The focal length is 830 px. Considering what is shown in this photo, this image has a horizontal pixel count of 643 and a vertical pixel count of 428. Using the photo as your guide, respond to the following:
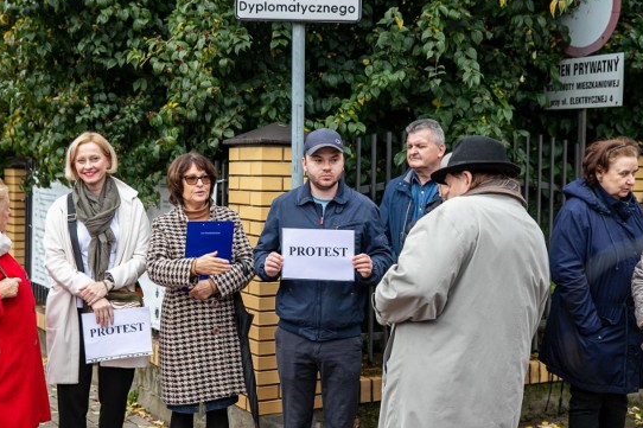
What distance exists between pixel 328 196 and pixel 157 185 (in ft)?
7.62

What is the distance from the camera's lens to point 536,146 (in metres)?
6.59

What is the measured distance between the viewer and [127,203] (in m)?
4.74

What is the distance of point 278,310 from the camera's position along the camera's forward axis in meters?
4.49

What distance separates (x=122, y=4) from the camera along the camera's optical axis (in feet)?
20.5

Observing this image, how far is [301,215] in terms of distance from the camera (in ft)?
14.5

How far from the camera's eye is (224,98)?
234 inches

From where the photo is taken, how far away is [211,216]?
4.66 metres

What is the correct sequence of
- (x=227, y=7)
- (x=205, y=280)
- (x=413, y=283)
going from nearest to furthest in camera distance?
(x=413, y=283) < (x=205, y=280) < (x=227, y=7)

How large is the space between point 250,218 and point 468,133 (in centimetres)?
159

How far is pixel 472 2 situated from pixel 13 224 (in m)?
5.99

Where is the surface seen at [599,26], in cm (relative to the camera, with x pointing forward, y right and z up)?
(594, 198, 133)

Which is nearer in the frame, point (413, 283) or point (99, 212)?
point (413, 283)

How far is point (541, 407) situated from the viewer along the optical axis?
19.9 feet

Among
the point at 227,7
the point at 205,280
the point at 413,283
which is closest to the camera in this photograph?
the point at 413,283

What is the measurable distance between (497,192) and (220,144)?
123 inches

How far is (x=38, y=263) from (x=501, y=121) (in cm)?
525

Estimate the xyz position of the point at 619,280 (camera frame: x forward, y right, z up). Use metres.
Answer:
(4.61, 1.64, -0.37)

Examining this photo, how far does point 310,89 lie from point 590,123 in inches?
92.3

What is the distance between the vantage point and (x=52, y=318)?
4598 millimetres

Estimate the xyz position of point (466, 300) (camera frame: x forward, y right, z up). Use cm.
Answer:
(328, 57, -34)

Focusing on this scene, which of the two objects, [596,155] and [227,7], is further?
[227,7]

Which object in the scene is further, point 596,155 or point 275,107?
point 275,107
